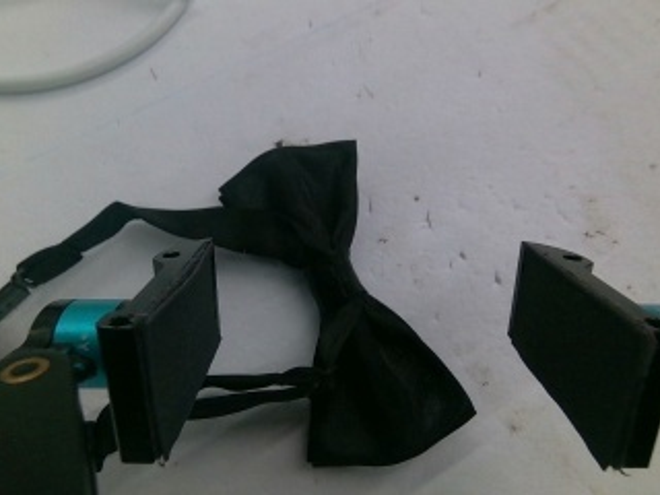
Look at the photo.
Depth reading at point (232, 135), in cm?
16.3
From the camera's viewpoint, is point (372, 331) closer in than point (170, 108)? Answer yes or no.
yes
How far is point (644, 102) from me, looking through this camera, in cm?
18.1
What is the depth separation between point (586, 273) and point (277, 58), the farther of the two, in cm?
9.0
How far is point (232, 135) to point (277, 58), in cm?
3.8
